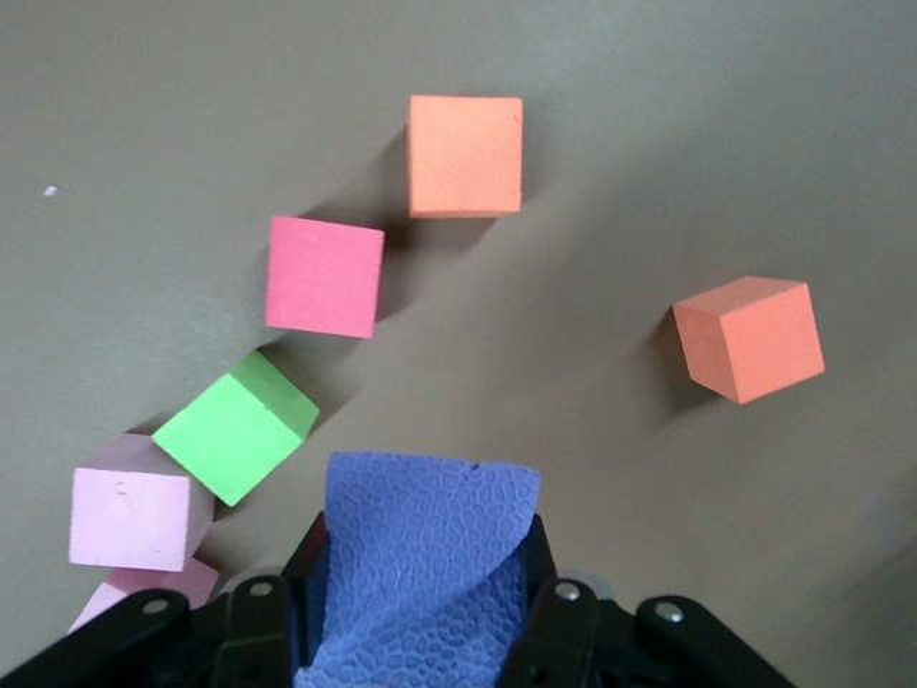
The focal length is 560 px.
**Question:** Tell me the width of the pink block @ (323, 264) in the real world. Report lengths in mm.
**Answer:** 59 mm

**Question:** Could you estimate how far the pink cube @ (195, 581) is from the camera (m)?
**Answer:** 0.372 m

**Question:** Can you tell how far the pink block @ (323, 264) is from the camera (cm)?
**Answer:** 30.3 cm

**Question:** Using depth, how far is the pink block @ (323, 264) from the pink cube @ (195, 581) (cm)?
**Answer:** 23.8 cm

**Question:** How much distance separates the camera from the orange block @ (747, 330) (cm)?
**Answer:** 33.6 cm

